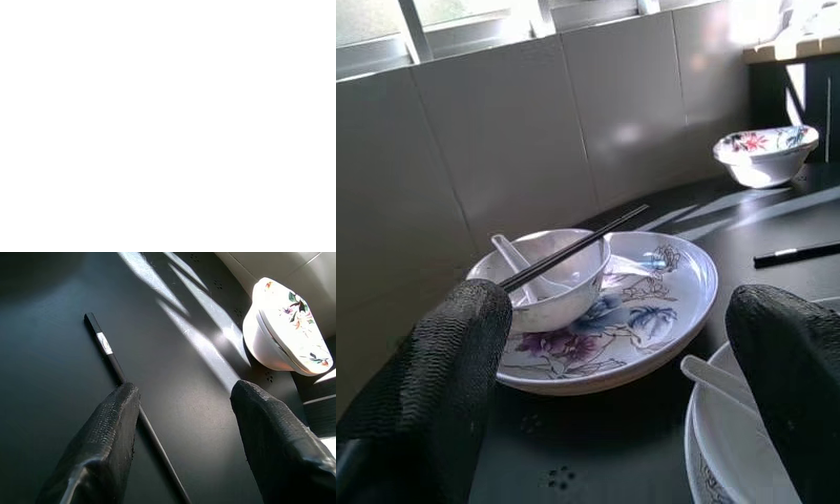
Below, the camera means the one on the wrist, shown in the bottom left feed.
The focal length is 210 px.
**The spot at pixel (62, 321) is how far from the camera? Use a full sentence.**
Relative to the camera, the spot at pixel (62, 321) sits at a depth of 6.9 in.

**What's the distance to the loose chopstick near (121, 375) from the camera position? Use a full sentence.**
The picture puts the loose chopstick near (121, 375) at a depth of 7.1 in.

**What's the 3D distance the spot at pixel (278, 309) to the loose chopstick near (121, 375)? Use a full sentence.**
distance from the spot at pixel (278, 309) to the loose chopstick near (121, 375) is roughly 10.8 in

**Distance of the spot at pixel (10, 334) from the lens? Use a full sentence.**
In this image, the depth of the spot at pixel (10, 334) is roughly 5.9 in.

